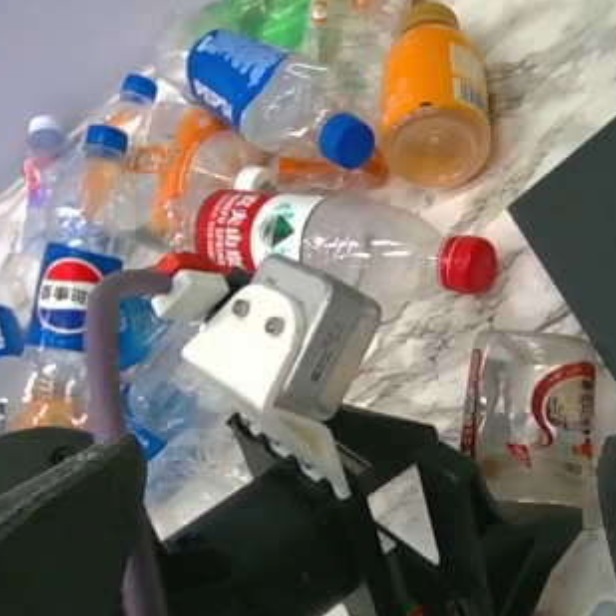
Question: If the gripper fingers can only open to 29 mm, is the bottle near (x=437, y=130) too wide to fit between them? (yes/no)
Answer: yes

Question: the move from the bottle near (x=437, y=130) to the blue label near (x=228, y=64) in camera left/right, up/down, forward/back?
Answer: 135 mm left / 68 mm up / 83 mm forward

